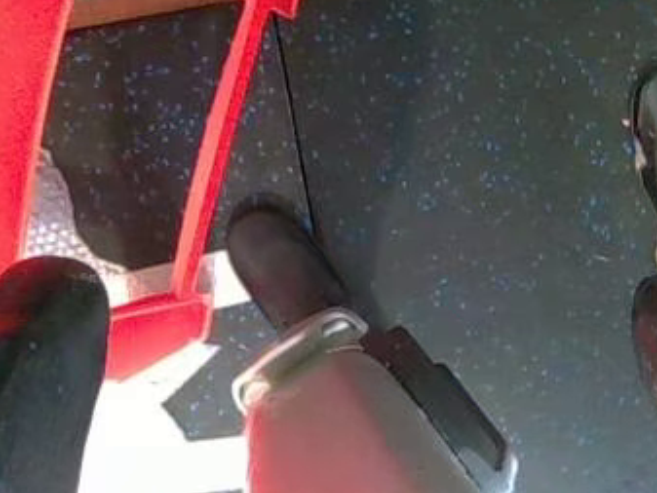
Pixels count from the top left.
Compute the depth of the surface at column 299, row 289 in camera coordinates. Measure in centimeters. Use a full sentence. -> Seen from the camera, the surface at column 299, row 289 lies at a depth of 63.3 centimeters.
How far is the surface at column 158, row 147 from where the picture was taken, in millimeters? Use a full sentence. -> The camera sees the surface at column 158, row 147 at a depth of 647 millimeters.
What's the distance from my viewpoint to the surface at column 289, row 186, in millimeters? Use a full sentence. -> The surface at column 289, row 186 has a depth from the camera of 659 millimeters.
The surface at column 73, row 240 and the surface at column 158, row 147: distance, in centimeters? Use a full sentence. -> The straight-line distance between the surface at column 73, row 240 and the surface at column 158, row 147 is 10.7 centimeters.
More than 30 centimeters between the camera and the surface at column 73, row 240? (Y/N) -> Y
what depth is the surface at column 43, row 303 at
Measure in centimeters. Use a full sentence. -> The estimated depth of the surface at column 43, row 303 from the camera is 8.2 centimeters.
